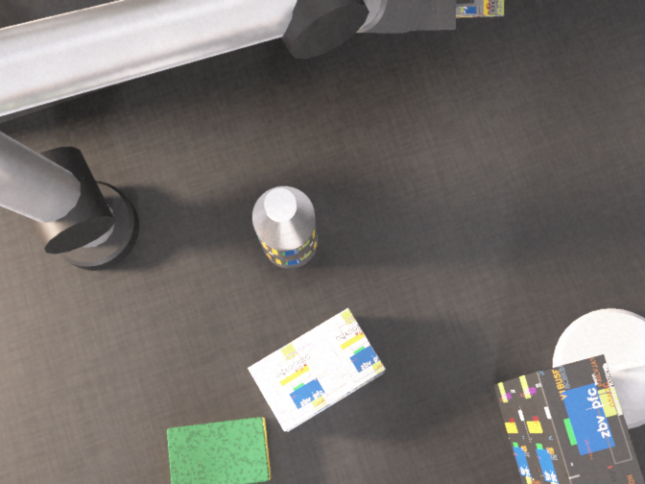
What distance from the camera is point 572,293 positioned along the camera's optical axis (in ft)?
3.33

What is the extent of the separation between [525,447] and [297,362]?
0.804ft

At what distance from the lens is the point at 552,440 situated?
783mm

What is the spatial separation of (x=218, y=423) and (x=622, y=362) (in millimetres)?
439

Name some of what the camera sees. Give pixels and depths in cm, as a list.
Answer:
- sponge [220,452]: 95.6 cm
- bottle [286,227]: 88.5 cm
- box [317,370]: 93.5 cm

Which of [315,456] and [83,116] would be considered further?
[83,116]

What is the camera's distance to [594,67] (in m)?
1.07

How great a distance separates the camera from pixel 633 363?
0.92 meters

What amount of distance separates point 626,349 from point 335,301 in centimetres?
32.0

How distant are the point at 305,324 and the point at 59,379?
0.915 feet

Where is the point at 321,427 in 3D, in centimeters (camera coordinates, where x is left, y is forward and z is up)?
(0.2, 99.1, -20.2)

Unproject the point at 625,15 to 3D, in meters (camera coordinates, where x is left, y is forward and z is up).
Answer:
(-0.361, 1.082, 0.269)

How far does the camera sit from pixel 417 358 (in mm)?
1004

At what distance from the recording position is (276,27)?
28.71 inches

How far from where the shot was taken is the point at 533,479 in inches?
35.83

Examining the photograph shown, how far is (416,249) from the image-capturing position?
1029mm

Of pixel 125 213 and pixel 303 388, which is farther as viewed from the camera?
pixel 125 213
